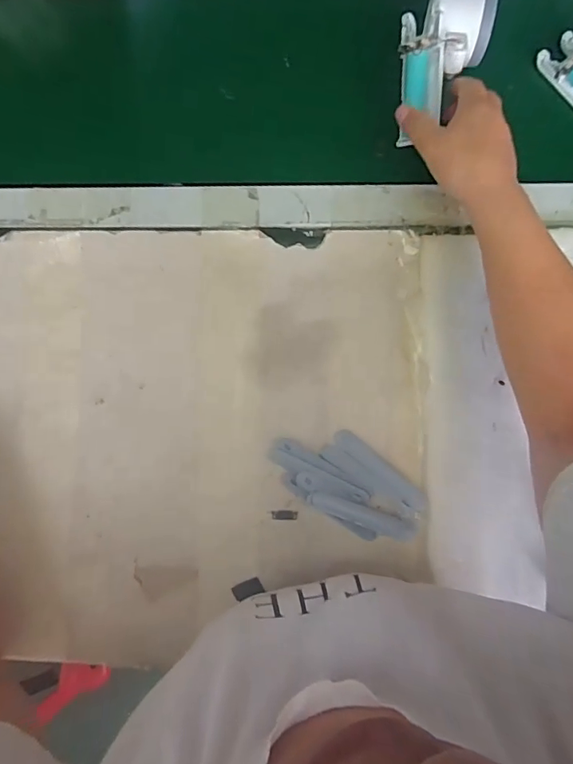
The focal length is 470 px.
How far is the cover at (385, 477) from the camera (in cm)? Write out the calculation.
Edges: (335, 434), (424, 510)
Actual size ≈ 10.5 cm
Apparent size = √((424 - 335)² + (510 - 434)²) = 117 px
Depth = focal length × actual size / apparent size = 470 × 10.5 / 117 = 42.2 cm
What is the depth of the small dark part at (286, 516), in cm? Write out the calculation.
Edges: (271, 515), (298, 515)
Actual size ≈ 2.4 cm
Apparent size = 298 - 271 = 27 px
Depth = focal length × actual size / apparent size = 470 × 2.4 / 27 = 41.8 cm
